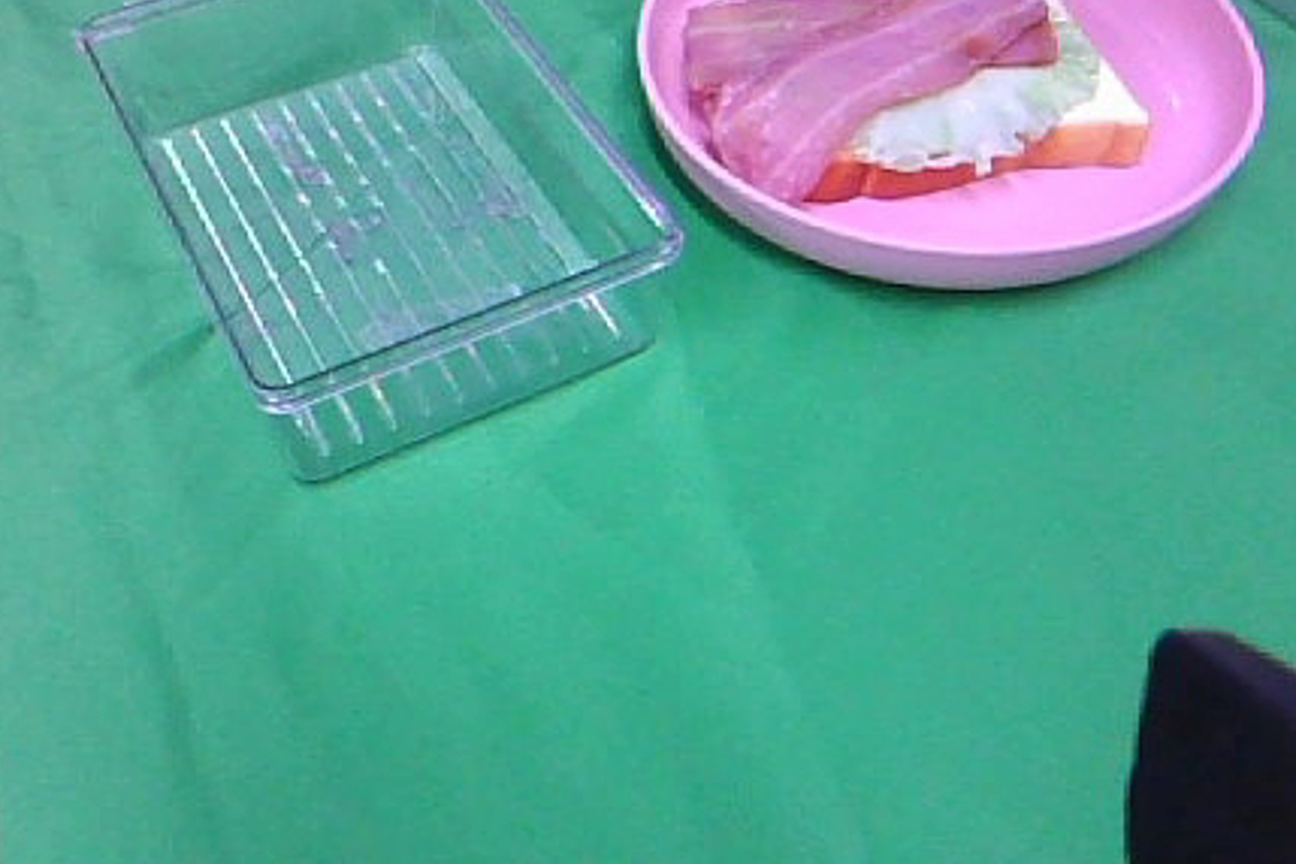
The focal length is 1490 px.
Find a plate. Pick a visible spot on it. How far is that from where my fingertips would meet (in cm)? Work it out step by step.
Where the fingertips would meet: pixel (553, 745), depth ≈ 12.1 cm
Plate: pixel (1037, 225), depth ≈ 49.5 cm
Ahead = object depth - fingertip depth = 49.5 - 12.1 = 37.4 cm
Right of the fingertips ≈ 16.0 cm
Down from the fingertips ≈ -7.4 cm
Total distance = √(ahead² + right² + down²) = √(37.4² + 16.0² + (-7.4)²) = 41.3 cm
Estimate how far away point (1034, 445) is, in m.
0.443
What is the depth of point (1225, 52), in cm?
52.0
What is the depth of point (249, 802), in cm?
37.6
